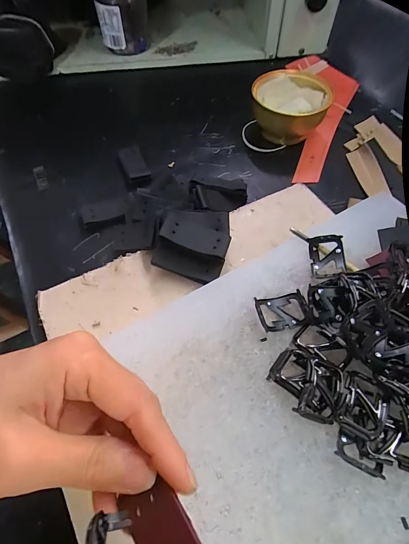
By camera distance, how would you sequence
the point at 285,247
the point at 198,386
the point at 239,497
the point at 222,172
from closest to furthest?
the point at 239,497 < the point at 198,386 < the point at 285,247 < the point at 222,172

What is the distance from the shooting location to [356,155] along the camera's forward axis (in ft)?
1.323

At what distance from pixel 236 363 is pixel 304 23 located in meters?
0.571

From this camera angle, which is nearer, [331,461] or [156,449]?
[156,449]

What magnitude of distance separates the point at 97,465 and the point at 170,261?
16.9 cm

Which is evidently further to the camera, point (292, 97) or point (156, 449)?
point (292, 97)

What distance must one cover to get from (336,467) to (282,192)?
10.34 inches

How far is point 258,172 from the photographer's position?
0.403 metres

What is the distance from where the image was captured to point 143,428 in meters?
0.132

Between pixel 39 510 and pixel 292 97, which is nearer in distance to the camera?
pixel 39 510

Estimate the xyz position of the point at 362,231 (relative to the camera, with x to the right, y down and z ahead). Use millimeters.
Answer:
(146, -38, 288)

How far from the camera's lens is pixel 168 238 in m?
0.265

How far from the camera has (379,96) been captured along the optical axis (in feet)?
1.534

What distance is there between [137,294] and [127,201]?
12.8 cm

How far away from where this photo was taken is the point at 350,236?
11.27 inches

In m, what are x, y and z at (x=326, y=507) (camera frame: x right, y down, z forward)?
(0.070, 0.136, 0.179)

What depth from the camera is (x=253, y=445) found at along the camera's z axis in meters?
0.196

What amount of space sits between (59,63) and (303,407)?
613 millimetres

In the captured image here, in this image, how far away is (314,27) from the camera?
515 millimetres

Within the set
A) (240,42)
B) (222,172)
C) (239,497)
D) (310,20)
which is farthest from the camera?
(240,42)

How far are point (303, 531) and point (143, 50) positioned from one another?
666 millimetres

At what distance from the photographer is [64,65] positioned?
1.683 ft

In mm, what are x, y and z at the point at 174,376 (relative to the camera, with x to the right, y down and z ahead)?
(-21, 74, 218)
